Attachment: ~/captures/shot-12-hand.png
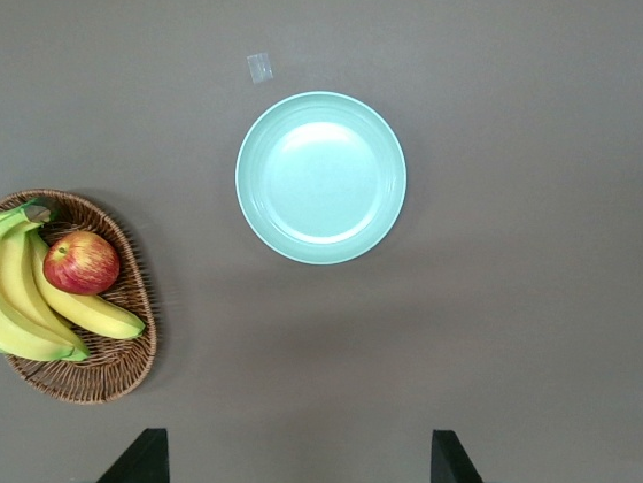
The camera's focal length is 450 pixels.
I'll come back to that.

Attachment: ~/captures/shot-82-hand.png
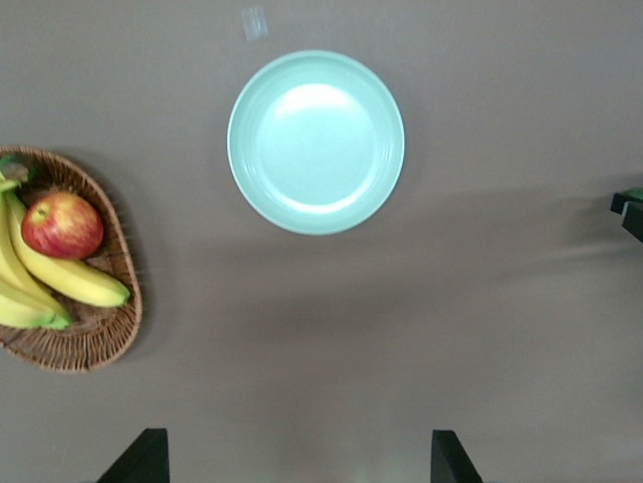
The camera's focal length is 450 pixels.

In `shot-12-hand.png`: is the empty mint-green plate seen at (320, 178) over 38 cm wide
no
